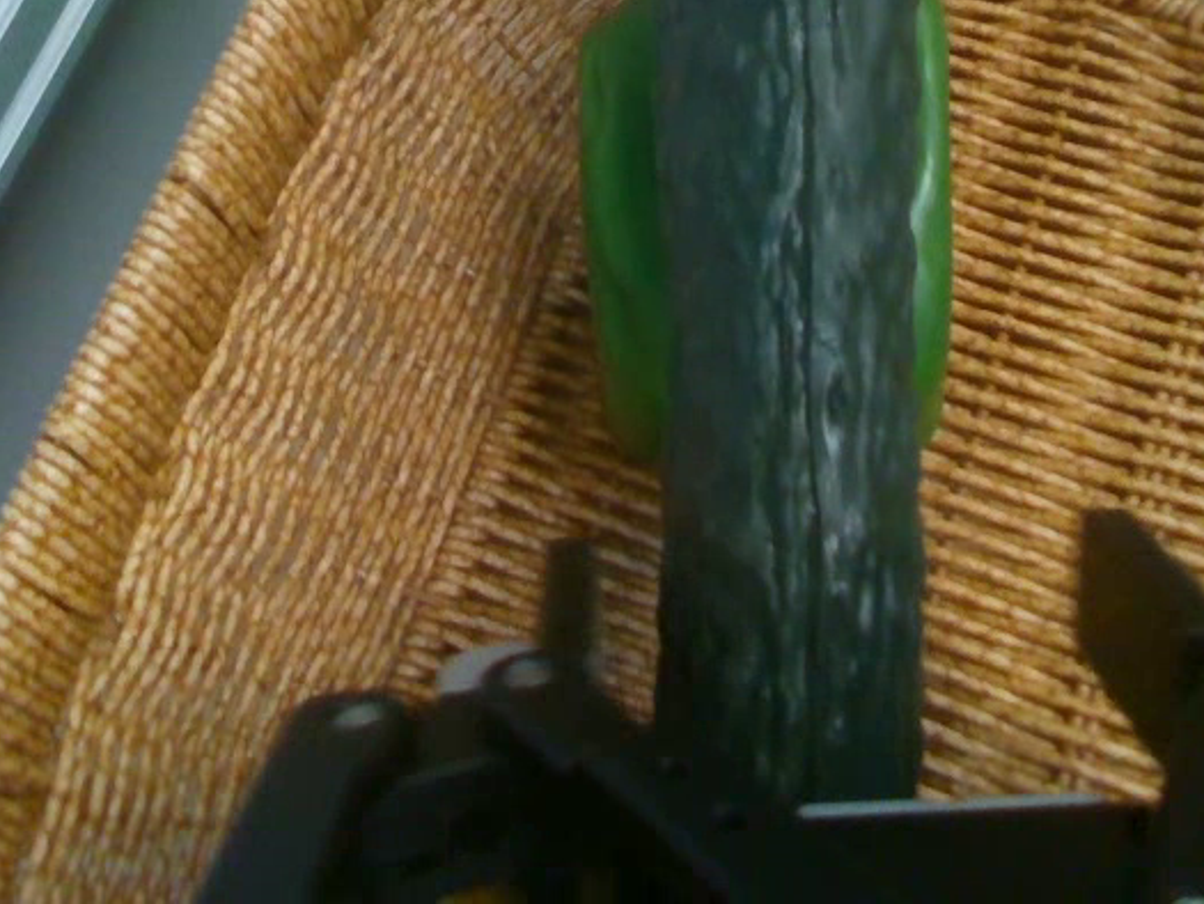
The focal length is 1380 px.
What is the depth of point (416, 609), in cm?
25.8
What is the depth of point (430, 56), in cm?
26.8
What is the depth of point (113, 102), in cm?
43.4
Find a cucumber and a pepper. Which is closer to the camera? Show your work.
Cucumber: at (787, 262), depth ~ 17.7 cm
Pepper: at (620, 262), depth ~ 22.0 cm
Compare the depths: 17.7 < 22.0
Answer: cucumber
